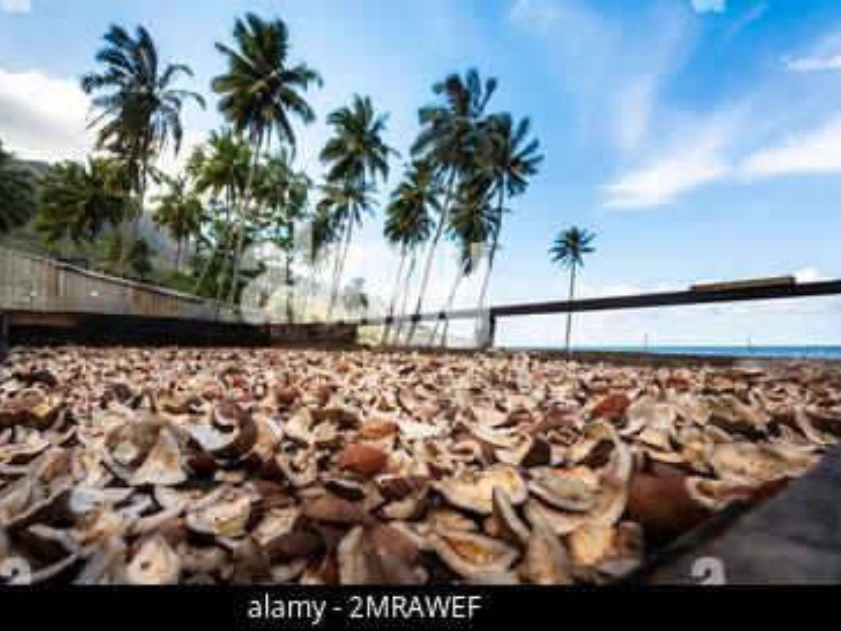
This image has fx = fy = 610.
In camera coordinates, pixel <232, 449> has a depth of 1.6 meters.
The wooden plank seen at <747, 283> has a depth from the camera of 3.2 meters.
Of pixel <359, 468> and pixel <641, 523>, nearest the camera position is pixel <641, 523>.
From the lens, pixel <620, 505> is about 1.3 meters away.
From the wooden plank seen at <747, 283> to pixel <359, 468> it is 2.6 meters.
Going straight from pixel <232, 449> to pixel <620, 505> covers 0.9 meters.
